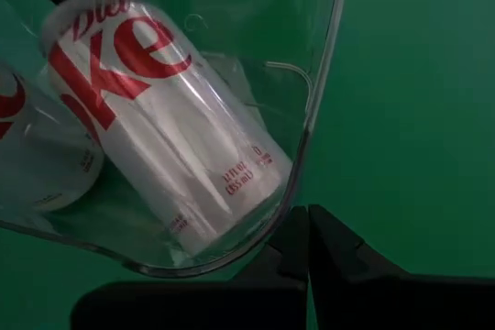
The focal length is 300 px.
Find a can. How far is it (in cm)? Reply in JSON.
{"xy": [205, 165], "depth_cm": 12.2}
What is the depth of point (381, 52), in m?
0.226
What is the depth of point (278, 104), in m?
0.217
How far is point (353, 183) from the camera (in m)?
0.189
